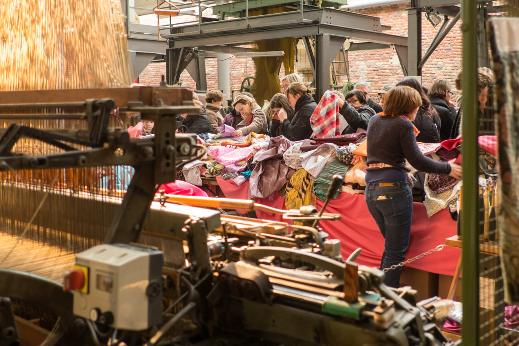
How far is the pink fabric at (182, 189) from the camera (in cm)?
392.8
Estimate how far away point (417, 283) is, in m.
3.90
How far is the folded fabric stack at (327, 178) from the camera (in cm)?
432.0
